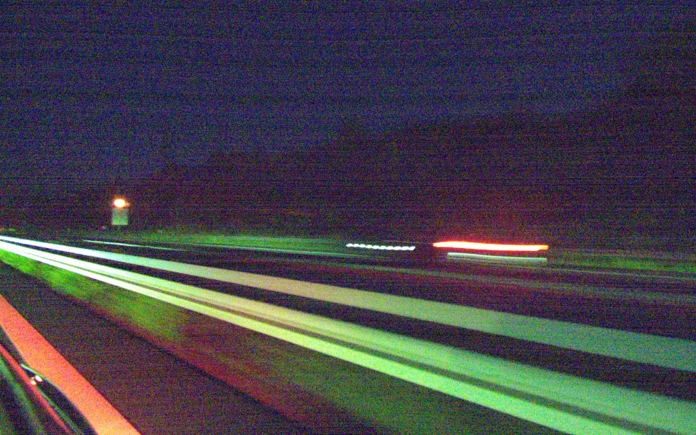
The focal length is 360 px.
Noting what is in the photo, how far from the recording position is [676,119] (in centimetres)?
1941

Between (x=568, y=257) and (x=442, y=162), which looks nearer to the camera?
(x=568, y=257)

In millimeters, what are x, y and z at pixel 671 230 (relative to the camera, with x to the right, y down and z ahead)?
(17255, 736, 18960)

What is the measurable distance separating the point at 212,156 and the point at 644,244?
56174mm

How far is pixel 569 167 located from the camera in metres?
23.0

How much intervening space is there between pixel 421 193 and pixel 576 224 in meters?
11.6

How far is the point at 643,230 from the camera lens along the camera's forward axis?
19.7m

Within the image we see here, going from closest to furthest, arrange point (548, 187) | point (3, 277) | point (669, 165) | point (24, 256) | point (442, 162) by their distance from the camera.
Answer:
point (3, 277), point (24, 256), point (669, 165), point (548, 187), point (442, 162)

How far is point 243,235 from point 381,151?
19002 mm

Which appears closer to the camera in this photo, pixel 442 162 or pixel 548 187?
pixel 548 187

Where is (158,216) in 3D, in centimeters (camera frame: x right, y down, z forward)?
(-3617, 12, 7095)

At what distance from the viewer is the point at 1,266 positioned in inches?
522

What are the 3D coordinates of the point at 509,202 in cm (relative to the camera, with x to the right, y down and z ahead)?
(1149, -93, 2495)

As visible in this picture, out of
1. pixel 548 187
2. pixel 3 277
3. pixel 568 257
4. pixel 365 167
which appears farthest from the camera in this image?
pixel 365 167

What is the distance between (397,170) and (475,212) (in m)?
7.48

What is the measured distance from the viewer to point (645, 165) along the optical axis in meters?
20.6

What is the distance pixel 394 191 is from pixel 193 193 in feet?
135

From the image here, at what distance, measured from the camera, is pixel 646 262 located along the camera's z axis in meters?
16.1

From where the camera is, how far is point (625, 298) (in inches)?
155

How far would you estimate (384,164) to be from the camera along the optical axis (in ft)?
105

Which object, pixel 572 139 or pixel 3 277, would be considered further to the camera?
pixel 572 139

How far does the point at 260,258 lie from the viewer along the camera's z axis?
7574mm

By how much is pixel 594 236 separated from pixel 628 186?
3.23m
